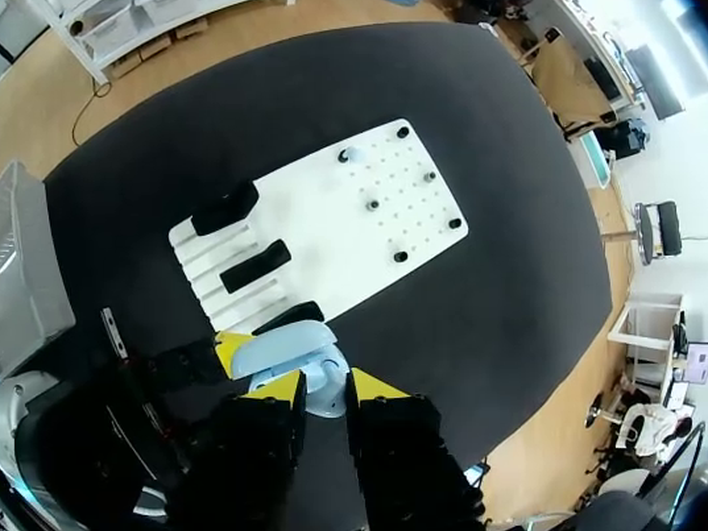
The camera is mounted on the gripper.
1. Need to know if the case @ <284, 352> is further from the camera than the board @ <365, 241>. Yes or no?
No.
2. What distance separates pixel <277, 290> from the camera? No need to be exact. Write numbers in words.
Twenty-six centimetres.
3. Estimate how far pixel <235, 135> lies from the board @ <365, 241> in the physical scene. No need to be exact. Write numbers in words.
Nineteen centimetres.
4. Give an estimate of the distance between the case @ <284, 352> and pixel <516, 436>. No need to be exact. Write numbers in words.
One hundred seventy-six centimetres.
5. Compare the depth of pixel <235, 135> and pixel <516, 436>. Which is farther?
Pixel <516, 436>.
